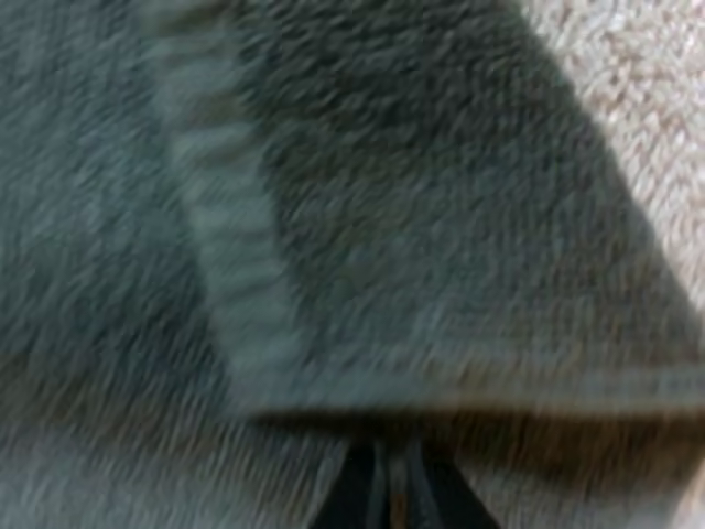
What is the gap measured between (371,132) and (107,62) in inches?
2.30

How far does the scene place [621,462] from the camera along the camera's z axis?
14.4 centimetres

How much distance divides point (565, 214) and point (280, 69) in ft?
0.22

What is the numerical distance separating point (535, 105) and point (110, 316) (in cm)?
10.2

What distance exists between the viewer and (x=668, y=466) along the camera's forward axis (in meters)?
0.14

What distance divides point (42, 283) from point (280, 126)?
0.06 m

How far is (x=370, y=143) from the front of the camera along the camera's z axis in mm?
144

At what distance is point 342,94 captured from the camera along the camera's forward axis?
0.464ft

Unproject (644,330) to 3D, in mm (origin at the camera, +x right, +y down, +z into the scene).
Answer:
(62, 12, 146)

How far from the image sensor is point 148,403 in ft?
0.48

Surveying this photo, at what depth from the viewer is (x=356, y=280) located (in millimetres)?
146

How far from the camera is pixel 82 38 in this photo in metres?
0.14

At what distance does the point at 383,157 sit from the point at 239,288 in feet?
0.14

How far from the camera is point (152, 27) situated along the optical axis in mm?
141

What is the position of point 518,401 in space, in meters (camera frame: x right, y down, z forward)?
(0.033, 0.027, 0.142)

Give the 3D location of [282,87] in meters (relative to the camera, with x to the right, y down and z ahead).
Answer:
(-0.016, -0.039, 0.142)

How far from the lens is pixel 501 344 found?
0.478 feet
